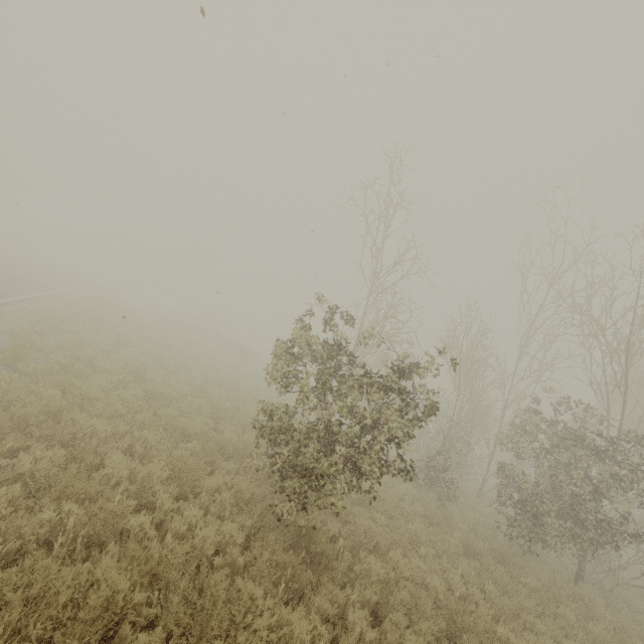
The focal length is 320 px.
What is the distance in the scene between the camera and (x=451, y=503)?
12.9 metres

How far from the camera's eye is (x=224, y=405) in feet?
45.2

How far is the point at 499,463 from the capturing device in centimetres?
1158

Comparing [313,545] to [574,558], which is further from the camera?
[574,558]

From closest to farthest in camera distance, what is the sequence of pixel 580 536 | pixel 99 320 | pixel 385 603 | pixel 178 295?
pixel 385 603, pixel 580 536, pixel 99 320, pixel 178 295

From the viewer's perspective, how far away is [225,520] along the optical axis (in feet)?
18.2

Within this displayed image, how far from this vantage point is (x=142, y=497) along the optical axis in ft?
18.9

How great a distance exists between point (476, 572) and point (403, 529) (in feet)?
6.30

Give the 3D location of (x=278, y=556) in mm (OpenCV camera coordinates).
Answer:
(-739, 3965, 5434)

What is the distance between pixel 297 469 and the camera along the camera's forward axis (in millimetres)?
6398

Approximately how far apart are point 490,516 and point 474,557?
4.57m

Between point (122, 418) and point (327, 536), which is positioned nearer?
point (327, 536)

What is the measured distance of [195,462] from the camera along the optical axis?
7094mm

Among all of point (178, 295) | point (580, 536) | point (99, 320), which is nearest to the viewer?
point (580, 536)

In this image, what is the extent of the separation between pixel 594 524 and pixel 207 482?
1036cm

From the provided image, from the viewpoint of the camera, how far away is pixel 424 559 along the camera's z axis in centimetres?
816

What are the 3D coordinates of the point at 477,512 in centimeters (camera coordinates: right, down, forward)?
(653, 801, 1352)

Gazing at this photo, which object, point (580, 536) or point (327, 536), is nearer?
point (327, 536)

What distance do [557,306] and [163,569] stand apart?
17448 millimetres

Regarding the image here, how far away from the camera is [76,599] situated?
356 cm
